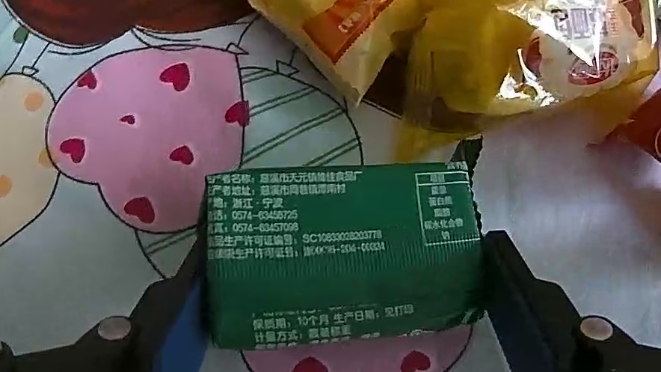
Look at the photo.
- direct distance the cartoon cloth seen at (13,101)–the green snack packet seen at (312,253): 11.1 centimetres
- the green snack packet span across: 4.1 centimetres
